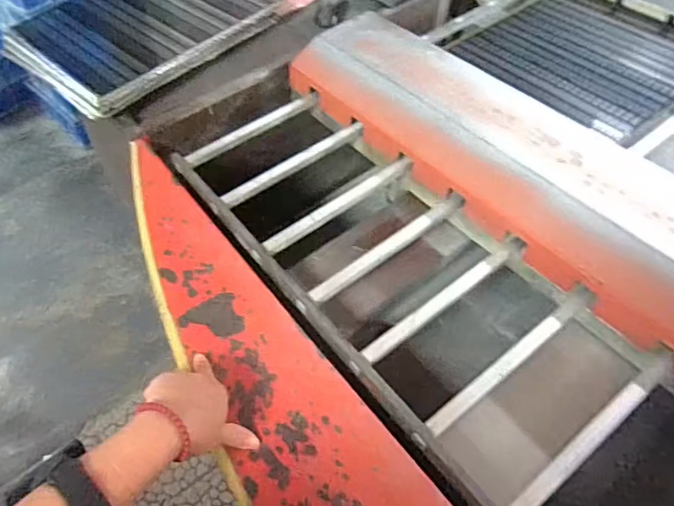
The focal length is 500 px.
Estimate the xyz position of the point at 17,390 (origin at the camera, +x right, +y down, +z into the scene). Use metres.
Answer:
(-0.982, 0.420, 1.458)

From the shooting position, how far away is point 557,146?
73.4 centimetres

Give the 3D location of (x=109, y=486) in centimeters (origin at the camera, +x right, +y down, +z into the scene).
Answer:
(-17.8, 18.0, 38.4)

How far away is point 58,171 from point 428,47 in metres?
1.774

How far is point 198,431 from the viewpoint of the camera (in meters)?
0.460

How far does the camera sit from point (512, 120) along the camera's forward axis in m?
0.762

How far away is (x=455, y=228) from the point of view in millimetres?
777

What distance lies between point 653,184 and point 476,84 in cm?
27.8

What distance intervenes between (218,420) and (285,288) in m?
0.214

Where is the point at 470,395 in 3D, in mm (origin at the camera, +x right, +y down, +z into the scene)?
(138, 151, 581)

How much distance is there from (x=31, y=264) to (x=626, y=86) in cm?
179.8

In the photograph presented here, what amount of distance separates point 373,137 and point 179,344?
45.6 cm

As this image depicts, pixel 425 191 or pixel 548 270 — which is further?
pixel 425 191

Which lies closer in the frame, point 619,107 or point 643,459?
point 643,459

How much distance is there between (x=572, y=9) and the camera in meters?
1.096

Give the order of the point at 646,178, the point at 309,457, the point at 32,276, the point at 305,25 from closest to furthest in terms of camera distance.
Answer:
the point at 309,457
the point at 646,178
the point at 305,25
the point at 32,276

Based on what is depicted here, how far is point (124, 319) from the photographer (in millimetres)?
1638

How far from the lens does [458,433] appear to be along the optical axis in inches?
24.16

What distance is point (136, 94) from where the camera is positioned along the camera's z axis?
0.832m

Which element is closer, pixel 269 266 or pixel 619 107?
pixel 269 266

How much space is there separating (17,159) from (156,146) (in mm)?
1734

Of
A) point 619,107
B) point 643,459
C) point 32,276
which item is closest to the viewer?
point 643,459

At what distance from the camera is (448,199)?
0.768 m
